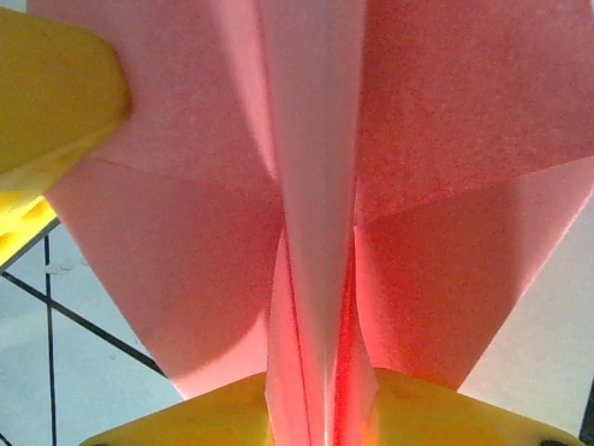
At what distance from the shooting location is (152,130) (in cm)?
9.0

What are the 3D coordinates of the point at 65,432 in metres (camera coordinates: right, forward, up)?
(-0.105, 0.216, -0.095)

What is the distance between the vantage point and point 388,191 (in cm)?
8.3

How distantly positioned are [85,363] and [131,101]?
14.5 centimetres

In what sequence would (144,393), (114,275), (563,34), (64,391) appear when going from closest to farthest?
1. (563,34)
2. (114,275)
3. (144,393)
4. (64,391)

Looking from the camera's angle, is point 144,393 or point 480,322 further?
point 144,393

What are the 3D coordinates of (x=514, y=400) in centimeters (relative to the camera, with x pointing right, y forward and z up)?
(4.3, 9.2, -3.5)

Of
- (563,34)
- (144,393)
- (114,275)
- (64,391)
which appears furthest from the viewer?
(64,391)

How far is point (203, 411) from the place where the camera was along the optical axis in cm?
7.4

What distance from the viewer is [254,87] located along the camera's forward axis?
8.5cm

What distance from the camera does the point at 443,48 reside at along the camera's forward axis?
7.7 centimetres

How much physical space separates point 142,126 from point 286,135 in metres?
0.028

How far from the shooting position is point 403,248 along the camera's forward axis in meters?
0.084

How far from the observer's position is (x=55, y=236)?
0.642ft

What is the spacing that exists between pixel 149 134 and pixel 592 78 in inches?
2.99

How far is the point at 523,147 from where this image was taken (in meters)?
0.075

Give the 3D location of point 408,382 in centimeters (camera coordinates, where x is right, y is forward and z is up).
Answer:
(1.9, 8.1, -2.7)

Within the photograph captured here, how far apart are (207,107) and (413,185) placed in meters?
0.040

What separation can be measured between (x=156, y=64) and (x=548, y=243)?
0.249 feet

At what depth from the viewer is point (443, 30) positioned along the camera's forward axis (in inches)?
3.02

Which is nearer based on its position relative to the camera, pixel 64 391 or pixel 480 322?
pixel 480 322

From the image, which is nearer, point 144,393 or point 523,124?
point 523,124
